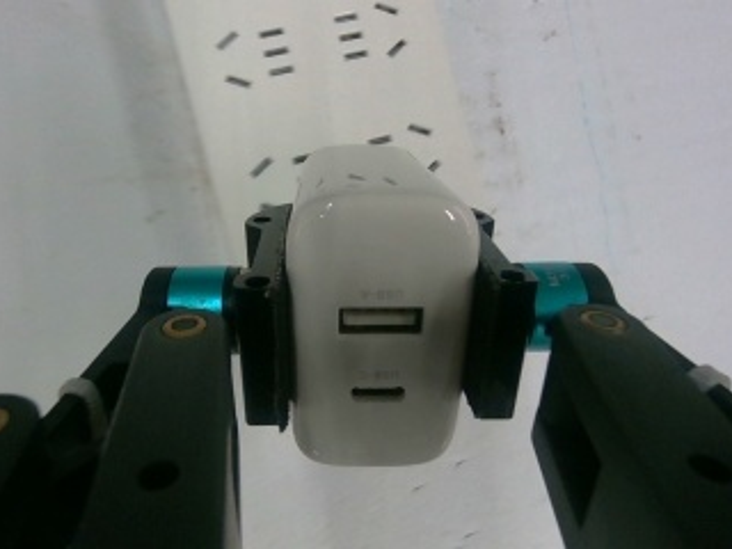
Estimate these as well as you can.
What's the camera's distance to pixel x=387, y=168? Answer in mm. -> 99
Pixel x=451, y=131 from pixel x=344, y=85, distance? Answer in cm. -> 3.9
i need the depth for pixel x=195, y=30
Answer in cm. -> 15.2
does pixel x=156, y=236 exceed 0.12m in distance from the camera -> Yes
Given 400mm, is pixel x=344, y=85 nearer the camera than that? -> Yes
